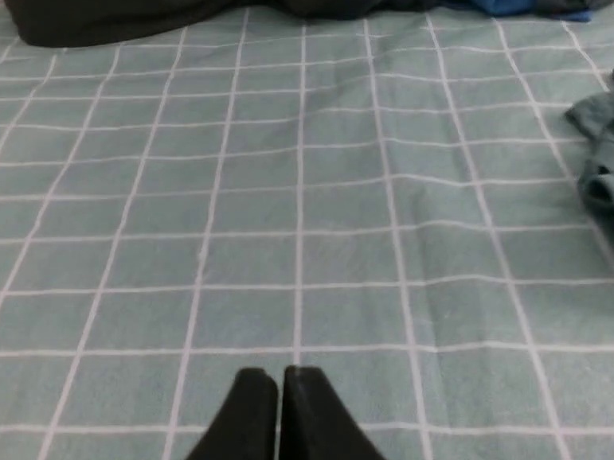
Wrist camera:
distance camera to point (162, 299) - 13.1 inches.
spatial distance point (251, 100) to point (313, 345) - 8.9 inches.
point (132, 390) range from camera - 11.4 inches.
